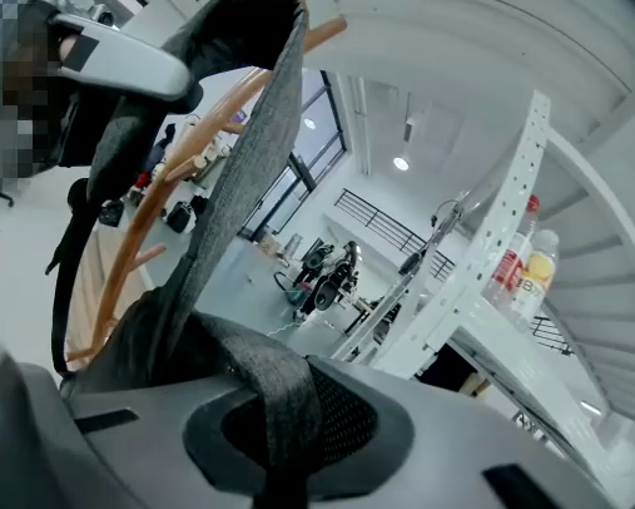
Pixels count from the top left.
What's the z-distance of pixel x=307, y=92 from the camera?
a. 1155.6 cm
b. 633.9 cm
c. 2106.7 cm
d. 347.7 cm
d
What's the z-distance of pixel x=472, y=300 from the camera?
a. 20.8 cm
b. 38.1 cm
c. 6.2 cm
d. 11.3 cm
a
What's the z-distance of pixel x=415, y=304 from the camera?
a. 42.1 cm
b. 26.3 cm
a
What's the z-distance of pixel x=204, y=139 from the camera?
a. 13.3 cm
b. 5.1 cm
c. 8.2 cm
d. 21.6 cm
d
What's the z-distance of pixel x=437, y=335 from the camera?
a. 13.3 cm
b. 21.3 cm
b
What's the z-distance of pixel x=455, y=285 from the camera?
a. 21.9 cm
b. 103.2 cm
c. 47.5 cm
a
